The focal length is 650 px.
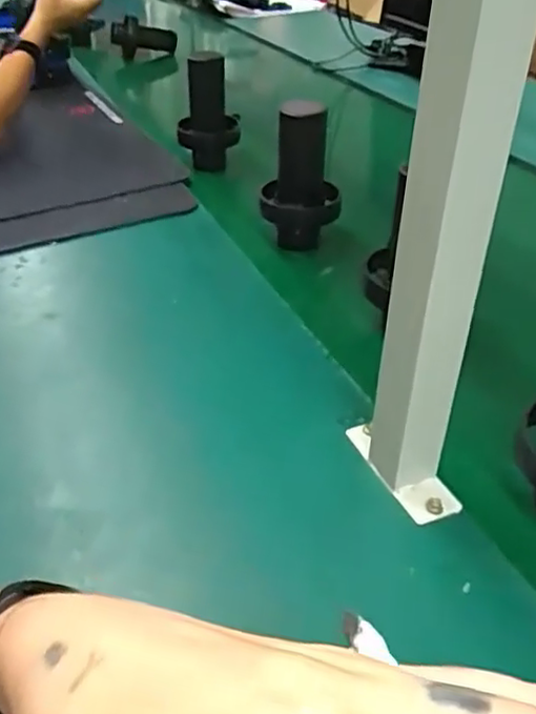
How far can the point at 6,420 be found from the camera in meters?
0.58

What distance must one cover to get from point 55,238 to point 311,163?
339 mm

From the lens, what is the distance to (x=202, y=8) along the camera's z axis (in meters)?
1.85

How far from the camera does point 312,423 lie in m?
0.58

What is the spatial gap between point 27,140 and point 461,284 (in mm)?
854

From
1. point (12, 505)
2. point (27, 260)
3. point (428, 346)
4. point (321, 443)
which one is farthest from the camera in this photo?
point (27, 260)

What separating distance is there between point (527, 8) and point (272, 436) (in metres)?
0.39

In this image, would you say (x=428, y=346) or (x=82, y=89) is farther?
(x=82, y=89)

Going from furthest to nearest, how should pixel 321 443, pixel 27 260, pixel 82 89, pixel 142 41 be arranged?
pixel 142 41, pixel 82 89, pixel 27 260, pixel 321 443

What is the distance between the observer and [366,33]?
1.66m

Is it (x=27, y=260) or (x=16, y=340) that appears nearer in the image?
(x=16, y=340)

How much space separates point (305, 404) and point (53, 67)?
1.05 metres

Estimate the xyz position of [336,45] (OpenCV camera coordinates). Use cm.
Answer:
(16.1, -72.5, 146.9)

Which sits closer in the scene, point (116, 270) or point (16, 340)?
point (16, 340)

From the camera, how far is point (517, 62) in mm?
313

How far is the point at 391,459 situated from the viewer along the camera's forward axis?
54.9 centimetres

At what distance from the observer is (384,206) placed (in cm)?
110.1

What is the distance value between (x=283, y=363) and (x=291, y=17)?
1.52 m

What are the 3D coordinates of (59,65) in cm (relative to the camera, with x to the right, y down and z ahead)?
(-43.5, -60.8, 128.0)

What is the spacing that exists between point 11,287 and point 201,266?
0.22 metres

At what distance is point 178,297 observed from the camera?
727mm

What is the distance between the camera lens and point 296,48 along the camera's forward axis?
4.933ft

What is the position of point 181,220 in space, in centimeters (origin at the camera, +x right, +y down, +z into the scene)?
(-11.5, -18.1, 84.0)
